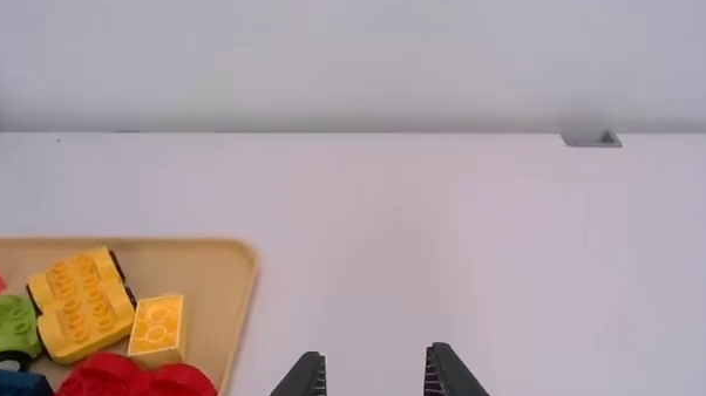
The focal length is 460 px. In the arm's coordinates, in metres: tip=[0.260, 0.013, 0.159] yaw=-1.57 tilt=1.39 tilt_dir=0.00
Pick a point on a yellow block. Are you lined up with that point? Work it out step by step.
Yellow block: at (158, 326)
Going straight down, the gripper lands: below the picture
Gap right in the picture: about -0.150 m
Gap up in the picture: about 0.148 m
Picture right, in the arm's axes = (cos(yaw), sin(yaw)) = (cos(-1.57), sin(-1.57)) = (0.001, -1.000)
Picture up, in the arm's axes = (-sin(yaw), cos(yaw)) = (1.000, 0.001)
Move = gap right * picture right + gap up * picture up = -0.150 * (0.001, -1.000) + 0.148 * (1.000, 0.001) = (0.148, 0.150) m
New position = tip + move = (0.260, 0.013) + (0.148, 0.150) = (0.408, 0.163) m
Distance to move = sqrt(0.148^2 + 0.150^2) = 0.211 m
Lined up (within 0.02 m)? 0.211 >= 0.02, so no
